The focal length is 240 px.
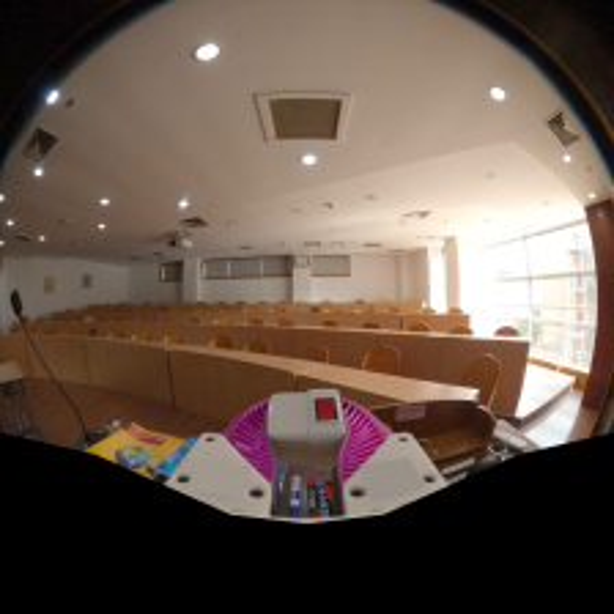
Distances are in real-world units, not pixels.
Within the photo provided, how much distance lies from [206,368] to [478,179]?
3394 mm

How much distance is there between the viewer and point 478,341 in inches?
74.68

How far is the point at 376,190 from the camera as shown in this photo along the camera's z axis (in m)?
2.352

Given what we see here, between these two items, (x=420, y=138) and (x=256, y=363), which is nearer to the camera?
(x=420, y=138)

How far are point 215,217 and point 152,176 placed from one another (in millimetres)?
1604

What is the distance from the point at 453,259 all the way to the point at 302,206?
4017 mm

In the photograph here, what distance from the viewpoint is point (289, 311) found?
5.207 metres

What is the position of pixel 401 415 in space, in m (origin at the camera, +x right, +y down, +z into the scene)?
(0.222, 0.257, 0.492)

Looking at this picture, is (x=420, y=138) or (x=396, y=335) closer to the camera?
(x=420, y=138)

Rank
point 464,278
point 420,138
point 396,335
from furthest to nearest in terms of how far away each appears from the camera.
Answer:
1. point 464,278
2. point 396,335
3. point 420,138

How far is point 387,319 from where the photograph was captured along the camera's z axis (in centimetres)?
358.1

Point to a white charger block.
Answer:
(311, 420)

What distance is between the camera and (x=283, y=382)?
1.818 meters

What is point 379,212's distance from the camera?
3.162 metres

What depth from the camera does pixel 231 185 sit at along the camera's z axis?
6.948 ft

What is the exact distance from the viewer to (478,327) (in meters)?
4.490

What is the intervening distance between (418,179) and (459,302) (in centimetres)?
385.8

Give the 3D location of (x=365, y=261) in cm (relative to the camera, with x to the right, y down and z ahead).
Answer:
(178.1, -134.9, 707.9)
